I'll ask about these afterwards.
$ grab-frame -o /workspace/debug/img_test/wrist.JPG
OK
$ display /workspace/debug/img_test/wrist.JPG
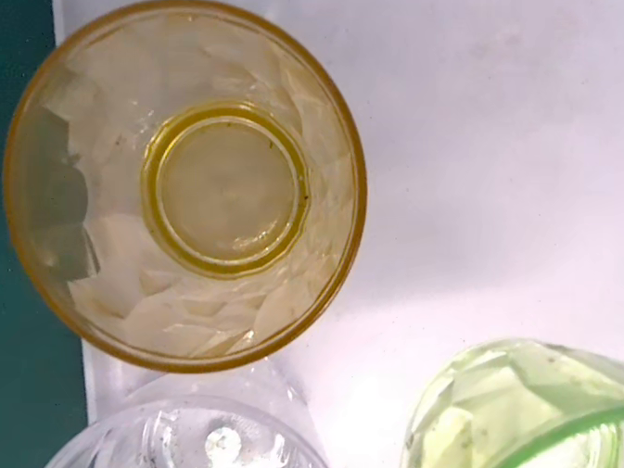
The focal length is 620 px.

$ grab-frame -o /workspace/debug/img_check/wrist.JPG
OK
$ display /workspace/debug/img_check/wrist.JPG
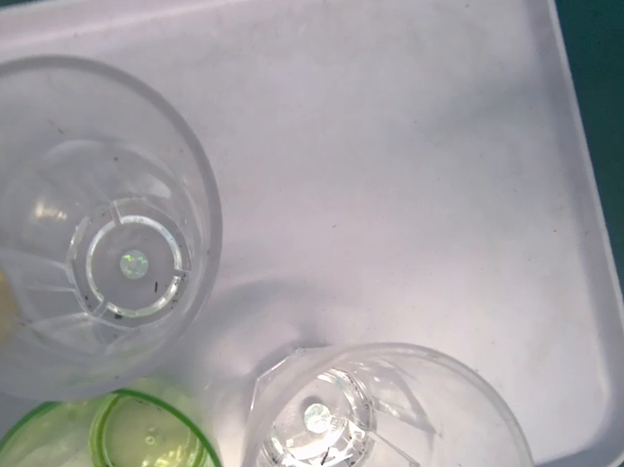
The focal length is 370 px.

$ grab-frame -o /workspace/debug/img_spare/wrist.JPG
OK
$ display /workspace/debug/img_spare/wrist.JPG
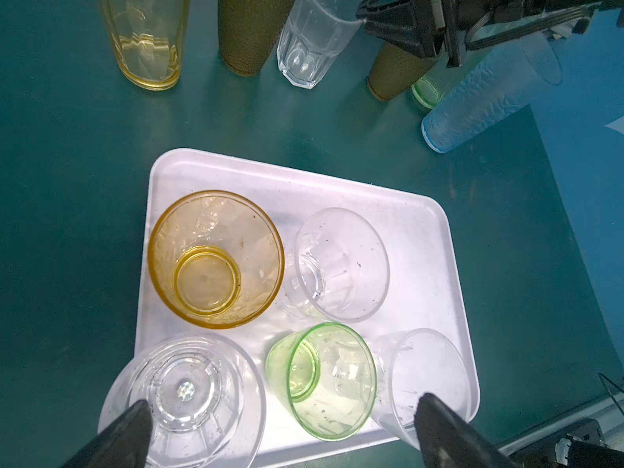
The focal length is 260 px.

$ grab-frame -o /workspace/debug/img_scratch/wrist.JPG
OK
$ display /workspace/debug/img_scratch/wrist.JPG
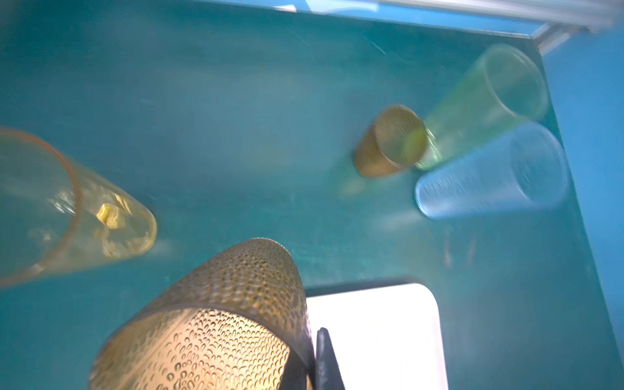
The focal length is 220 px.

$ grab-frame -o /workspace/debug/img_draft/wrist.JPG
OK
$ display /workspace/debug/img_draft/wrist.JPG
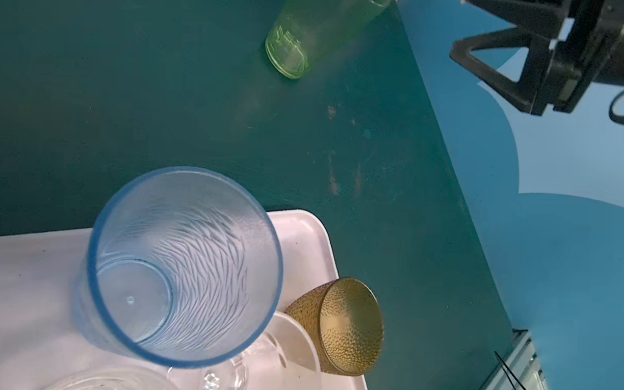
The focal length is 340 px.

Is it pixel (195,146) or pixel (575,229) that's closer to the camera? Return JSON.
{"answer": "pixel (195,146)"}
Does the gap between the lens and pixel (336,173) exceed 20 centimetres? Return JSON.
{"answer": true}
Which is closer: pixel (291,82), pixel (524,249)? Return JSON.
{"answer": "pixel (291,82)"}
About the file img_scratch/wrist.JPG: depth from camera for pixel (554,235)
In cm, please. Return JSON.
{"answer_cm": 40.2}
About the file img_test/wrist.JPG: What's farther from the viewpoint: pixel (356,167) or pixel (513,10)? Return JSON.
{"answer": "pixel (513,10)"}
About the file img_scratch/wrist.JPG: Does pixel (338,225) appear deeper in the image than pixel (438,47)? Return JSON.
{"answer": false}
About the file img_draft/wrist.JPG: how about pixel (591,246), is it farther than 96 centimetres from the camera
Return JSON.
{"answer": false}
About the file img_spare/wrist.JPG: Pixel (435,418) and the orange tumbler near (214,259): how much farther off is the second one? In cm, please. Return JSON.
{"answer_cm": 14.8}
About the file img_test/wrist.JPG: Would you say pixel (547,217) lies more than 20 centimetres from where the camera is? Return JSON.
{"answer": true}
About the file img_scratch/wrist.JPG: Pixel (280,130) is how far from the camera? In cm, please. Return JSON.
{"answer_cm": 29.8}
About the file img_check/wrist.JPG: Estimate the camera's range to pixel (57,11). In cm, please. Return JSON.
{"answer_cm": 17.7}
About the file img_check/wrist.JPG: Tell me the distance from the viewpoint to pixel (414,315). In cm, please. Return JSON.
{"answer_cm": 19.8}
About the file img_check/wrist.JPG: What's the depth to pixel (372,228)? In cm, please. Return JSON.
{"answer_cm": 20.0}
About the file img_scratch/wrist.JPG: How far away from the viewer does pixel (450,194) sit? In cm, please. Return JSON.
{"answer_cm": 27.0}
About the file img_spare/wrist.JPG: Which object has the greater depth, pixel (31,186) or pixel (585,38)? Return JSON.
{"answer": "pixel (585,38)"}
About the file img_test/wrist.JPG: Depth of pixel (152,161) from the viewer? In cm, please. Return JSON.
{"answer_cm": 23.3}
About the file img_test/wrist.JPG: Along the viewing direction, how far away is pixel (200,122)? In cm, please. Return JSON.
{"answer_cm": 23.5}
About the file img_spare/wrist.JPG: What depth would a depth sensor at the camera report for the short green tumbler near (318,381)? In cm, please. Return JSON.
{"answer_cm": 24.0}
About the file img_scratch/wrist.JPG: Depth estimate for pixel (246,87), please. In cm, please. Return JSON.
{"answer_cm": 29.4}
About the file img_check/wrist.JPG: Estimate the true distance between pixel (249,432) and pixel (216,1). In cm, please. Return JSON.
{"answer_cm": 19.9}
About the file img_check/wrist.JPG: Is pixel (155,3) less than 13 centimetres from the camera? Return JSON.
{"answer": false}
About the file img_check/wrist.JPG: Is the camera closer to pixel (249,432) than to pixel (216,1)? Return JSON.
{"answer": true}
